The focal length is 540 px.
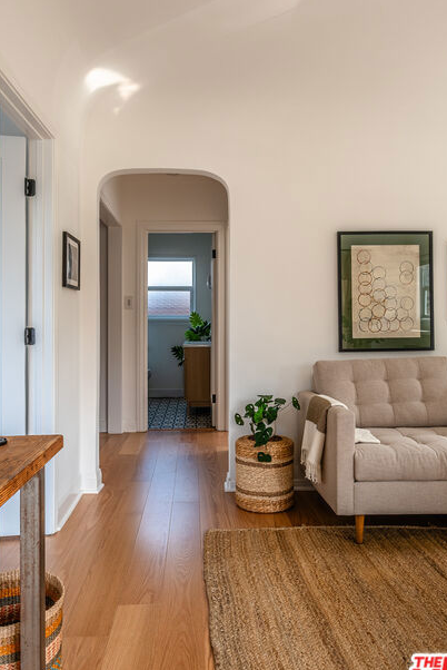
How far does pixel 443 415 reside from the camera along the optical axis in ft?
10.6

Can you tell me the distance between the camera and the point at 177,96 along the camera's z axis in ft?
10.9

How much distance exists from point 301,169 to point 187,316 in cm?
465

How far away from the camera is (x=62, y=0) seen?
2339mm

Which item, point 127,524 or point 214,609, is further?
point 127,524

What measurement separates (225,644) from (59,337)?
1.74 metres

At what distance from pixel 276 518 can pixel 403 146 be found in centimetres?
249

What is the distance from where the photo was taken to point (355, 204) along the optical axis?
3.55 m

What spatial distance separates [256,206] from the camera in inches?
138

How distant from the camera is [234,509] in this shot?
125 inches

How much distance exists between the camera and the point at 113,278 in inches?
204

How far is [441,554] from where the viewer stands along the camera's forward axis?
8.30 feet

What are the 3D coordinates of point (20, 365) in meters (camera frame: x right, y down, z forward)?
(-1.03, 0.15, 2.78)

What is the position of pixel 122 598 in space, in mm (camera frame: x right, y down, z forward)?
(-394, 1030, 2165)

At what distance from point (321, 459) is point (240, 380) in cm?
86

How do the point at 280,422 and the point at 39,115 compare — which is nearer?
the point at 39,115

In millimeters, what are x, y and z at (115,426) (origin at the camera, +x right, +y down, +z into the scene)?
(-1031, 870, 5195)

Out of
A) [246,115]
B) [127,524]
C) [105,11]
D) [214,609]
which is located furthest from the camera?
[246,115]

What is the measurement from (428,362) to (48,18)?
276 centimetres

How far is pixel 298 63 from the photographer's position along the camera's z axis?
2998mm

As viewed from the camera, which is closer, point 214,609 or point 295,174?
point 214,609

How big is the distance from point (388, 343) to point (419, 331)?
22 cm

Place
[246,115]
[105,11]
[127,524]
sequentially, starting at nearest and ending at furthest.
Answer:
1. [105,11]
2. [127,524]
3. [246,115]
